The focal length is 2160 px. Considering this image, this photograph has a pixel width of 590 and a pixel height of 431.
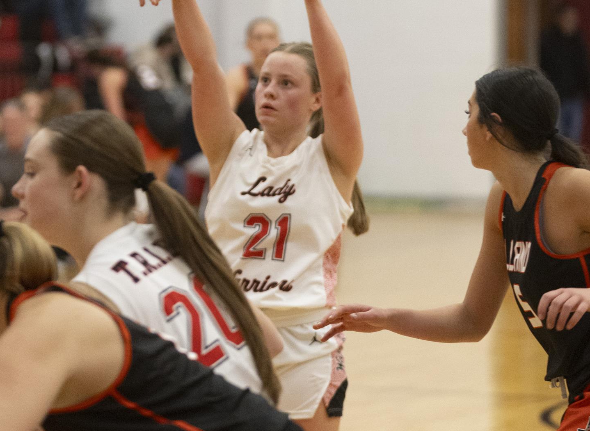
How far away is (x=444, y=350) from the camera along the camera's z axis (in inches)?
488

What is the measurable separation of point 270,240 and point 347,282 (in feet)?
34.2

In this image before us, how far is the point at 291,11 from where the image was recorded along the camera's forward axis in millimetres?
26650

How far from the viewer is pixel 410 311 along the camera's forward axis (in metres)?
5.31

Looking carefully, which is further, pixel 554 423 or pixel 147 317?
pixel 554 423

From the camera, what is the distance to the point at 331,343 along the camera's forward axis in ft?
19.4

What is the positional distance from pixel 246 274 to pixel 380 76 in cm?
2051

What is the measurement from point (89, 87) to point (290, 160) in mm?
17312

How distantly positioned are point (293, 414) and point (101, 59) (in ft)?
55.4

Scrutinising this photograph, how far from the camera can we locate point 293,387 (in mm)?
5697

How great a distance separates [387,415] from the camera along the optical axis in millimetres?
9698

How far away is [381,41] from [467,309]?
2083cm

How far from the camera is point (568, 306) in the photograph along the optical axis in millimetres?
4188

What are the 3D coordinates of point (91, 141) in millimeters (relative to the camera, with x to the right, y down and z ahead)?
(-365, -133, 3864)

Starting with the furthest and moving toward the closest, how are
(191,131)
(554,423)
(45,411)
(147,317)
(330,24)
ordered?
(191,131) > (554,423) > (330,24) > (147,317) > (45,411)

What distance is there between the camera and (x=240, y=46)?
26394 millimetres

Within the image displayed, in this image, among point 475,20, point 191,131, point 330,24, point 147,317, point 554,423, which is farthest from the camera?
point 475,20

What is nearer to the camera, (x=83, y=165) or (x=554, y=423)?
(x=83, y=165)

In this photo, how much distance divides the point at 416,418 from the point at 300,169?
12.8 feet

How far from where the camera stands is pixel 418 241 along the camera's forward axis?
67.6ft

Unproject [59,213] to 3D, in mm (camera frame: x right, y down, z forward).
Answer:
(-424, -4, 3870)

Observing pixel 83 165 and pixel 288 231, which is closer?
pixel 83 165

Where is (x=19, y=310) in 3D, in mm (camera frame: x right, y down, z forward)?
(-425, 146, 3325)
